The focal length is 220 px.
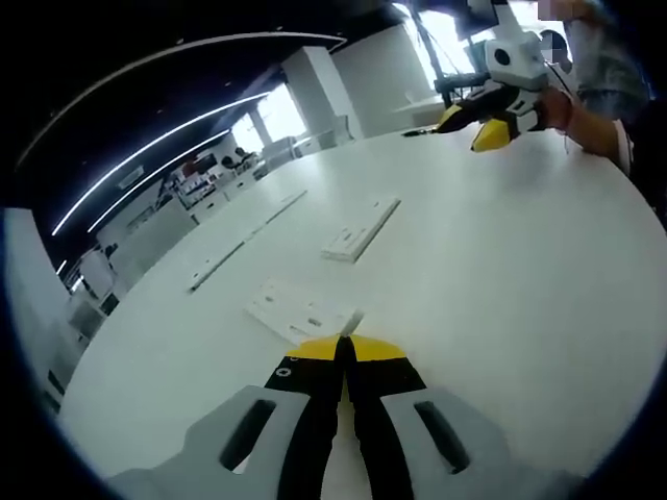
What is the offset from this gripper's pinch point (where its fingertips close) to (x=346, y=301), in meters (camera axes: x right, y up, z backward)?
(0.006, 0.006, -0.041)

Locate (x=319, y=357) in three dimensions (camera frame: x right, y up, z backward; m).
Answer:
(-0.010, -0.051, -0.089)

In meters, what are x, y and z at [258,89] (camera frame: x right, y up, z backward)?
(-1.963, 3.654, -3.988)

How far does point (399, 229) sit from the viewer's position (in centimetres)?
21.4

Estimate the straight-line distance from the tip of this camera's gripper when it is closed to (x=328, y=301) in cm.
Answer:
4.9

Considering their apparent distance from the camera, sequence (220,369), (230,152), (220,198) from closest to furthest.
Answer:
(220,369) → (220,198) → (230,152)

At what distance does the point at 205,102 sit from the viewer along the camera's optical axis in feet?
10.426

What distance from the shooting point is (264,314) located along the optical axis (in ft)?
0.612

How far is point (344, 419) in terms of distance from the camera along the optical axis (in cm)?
8.9

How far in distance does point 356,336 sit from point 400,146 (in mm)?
506

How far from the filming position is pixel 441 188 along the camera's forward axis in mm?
251

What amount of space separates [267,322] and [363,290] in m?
0.088

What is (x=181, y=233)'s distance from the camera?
82.2 cm

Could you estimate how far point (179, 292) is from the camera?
315 mm

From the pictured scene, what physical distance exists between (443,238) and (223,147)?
247.37 inches

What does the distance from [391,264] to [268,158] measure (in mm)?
2833

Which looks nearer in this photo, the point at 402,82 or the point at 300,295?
the point at 300,295

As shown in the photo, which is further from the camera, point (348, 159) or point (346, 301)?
point (348, 159)

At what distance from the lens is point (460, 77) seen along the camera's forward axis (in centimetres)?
55.9

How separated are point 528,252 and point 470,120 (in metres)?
0.187

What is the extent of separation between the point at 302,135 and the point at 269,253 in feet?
16.434

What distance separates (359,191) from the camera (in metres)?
0.342

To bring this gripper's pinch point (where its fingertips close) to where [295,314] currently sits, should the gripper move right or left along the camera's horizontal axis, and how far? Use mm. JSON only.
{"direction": "left", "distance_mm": 36}

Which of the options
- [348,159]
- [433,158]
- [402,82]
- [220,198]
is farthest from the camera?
[402,82]

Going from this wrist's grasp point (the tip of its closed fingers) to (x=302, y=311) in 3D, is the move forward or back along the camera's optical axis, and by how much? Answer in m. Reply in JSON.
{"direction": "forward", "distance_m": 0.048}

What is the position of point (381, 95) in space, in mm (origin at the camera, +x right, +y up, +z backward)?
(788, 2943, -3602)

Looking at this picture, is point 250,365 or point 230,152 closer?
point 250,365
